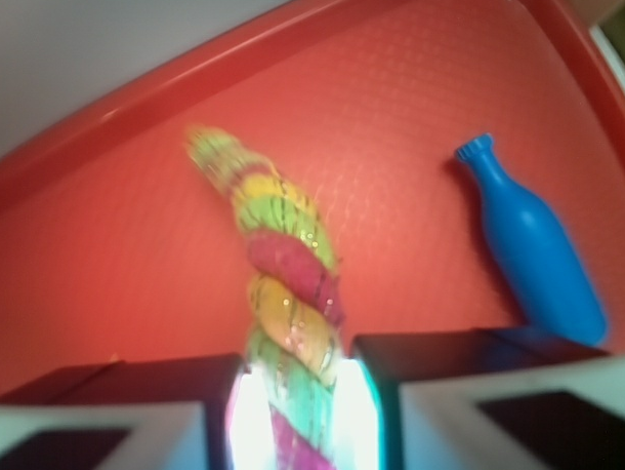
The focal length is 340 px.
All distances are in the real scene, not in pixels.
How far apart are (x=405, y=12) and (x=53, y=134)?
20.6cm

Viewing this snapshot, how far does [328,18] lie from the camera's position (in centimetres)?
17.9

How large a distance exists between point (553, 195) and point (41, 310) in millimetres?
285

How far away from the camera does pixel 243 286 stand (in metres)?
0.171

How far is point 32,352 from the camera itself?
0.546 ft

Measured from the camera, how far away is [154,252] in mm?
172

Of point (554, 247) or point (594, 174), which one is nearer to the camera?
point (554, 247)

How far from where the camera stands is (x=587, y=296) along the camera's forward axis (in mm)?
147

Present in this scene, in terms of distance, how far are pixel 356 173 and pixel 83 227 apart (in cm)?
14.7

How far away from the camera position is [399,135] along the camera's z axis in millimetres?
179

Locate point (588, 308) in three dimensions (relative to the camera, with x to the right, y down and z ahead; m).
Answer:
(0.126, 0.033, 0.146)

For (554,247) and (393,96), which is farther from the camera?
(393,96)

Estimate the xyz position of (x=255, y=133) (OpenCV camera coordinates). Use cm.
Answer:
(-3.0, -5.3, 17.7)

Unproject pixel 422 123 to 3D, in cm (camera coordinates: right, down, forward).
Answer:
(5.8, -5.9, 18.0)

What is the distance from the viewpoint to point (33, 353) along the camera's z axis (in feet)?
0.546

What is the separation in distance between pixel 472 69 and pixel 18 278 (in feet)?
0.901

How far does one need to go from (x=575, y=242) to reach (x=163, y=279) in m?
0.221

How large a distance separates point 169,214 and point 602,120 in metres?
0.249

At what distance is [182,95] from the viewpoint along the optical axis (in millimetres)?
176

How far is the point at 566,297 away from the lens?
0.148m
